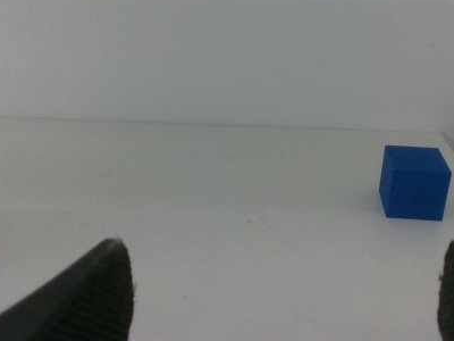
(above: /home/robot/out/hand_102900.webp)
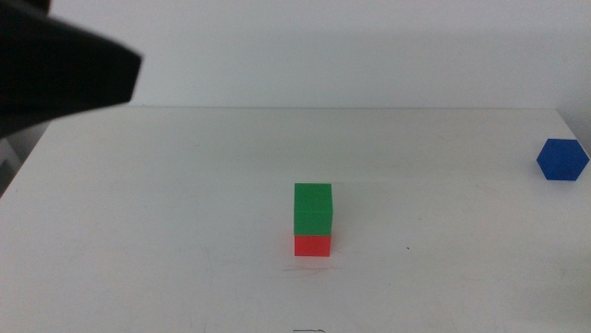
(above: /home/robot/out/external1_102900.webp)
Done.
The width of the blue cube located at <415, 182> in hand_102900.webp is 61 millimeters.
